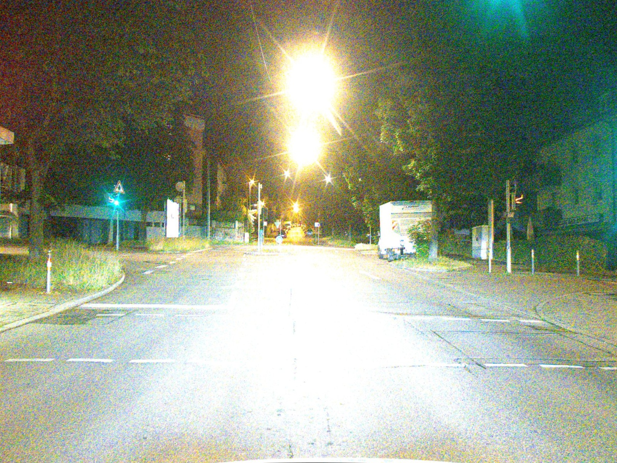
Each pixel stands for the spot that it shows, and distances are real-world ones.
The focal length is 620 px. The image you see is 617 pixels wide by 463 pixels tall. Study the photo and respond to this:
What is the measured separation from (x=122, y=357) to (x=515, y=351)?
5045mm

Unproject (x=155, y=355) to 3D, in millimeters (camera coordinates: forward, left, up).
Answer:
(7740, 1899, -1461)

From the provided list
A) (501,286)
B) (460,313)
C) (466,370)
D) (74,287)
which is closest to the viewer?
(466,370)

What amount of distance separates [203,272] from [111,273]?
6.06 meters

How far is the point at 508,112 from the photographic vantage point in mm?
27037

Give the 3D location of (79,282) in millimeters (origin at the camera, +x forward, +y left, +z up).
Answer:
(14828, 5440, -1151)

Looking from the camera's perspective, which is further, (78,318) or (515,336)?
(78,318)

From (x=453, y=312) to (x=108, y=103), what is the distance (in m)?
13.6

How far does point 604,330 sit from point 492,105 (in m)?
16.5

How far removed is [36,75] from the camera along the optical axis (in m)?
15.1

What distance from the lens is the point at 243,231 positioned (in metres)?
75.3

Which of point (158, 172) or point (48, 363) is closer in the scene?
point (48, 363)

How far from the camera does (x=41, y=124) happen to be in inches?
668

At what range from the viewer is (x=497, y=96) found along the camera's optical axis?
24.3 m

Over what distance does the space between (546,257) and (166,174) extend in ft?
101

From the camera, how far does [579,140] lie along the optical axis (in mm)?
41301

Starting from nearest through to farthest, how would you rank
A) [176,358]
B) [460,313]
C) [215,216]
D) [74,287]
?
[176,358] < [460,313] < [74,287] < [215,216]

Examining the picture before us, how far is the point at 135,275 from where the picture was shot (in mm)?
20232

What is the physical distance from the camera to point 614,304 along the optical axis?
13008mm

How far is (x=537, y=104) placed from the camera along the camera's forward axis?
27828 mm

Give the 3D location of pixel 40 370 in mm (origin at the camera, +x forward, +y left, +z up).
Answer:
(6877, 2946, -1457)

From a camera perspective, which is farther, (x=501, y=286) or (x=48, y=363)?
(x=501, y=286)

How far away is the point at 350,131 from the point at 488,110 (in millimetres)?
20188
